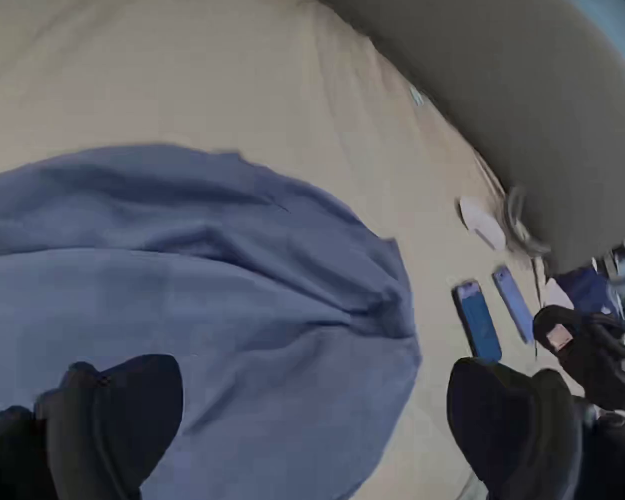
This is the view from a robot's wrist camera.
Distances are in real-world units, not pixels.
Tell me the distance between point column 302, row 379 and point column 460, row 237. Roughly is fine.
They're about 382 mm apart.
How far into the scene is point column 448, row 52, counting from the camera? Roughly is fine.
569 mm or so.
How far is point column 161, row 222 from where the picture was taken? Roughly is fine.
The depth is 244 mm.
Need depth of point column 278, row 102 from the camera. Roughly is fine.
393 mm or so.
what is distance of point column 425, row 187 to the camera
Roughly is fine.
Looks like 480 mm.
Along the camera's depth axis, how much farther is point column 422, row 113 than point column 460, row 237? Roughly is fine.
That's about 144 mm.
